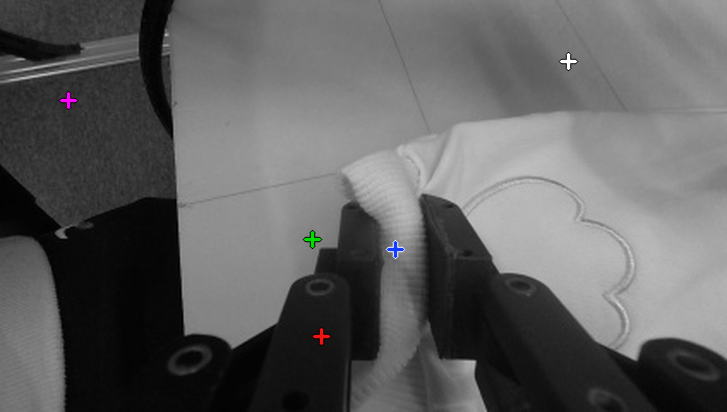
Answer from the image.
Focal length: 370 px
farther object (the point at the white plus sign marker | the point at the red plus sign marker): The point at the white plus sign marker
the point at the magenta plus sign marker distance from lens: 37in
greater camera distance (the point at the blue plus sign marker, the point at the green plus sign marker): The point at the green plus sign marker
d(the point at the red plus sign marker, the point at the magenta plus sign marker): 46in
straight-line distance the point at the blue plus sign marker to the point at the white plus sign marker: 6in
